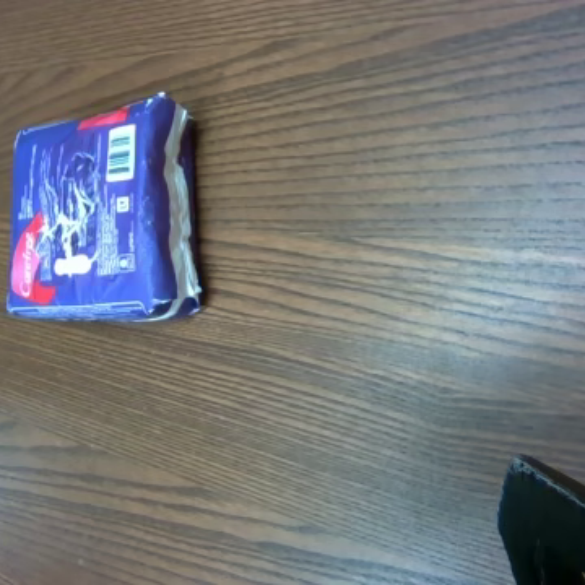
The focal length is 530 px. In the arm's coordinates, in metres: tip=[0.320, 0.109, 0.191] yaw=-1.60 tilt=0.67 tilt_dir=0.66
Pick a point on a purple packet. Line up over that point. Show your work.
Purple packet: at (104, 238)
Spot straight below the gripper: (420, 383)
Offset right in the picture ≈ -0.165 m
Offset up in the picture ≈ 0.081 m
Picture right, in the arm's axes = (cos(yaw), sin(yaw)) = (cos(-1.60), sin(-1.60)) = (-0.029, -1.000)
Picture up, in the arm's axes = (-sin(yaw), cos(yaw)) = (1.000, -0.029)
Move = offset right · picture right + offset up · picture up = -0.165 · (-0.029, -1.000) + 0.081 · (1.000, -0.029) = (0.086, 0.163) m
New position = tip + move = (0.320, 0.109) + (0.086, 0.163) = (0.406, 0.272) m
Length of the move = √(0.086² + 0.163²) = 0.184 m
Already lined up (within 0.02 m)? 0.184 ≥ 0.02, so no
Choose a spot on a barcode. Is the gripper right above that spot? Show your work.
Barcode: at (122, 135)
Spot straight below the gripper: (420, 383)
Offset right in the picture ≈ -0.155 m
Offset up in the picture ≈ 0.141 m
Picture right, in the arm's axes = (cos(yaw), sin(yaw)) = (cos(-1.60), sin(-1.60)) = (-0.029, -1.000)
Picture up, in the arm's axes = (-sin(yaw), cos(yaw)) = (1.000, -0.029)
Move = offset right · picture right + offset up · picture up = -0.155 · (-0.029, -1.000) + 0.141 · (1.000, -0.029) = (0.145, 0.151) m
New position = tip + move = (0.320, 0.109) + (0.145, 0.151) = (0.465, 0.260) m
Length of the move = √(0.145² + 0.151²) = 0.209 m
Lined up (within 0.02 m)? 0.209 ≥ 0.02, so no
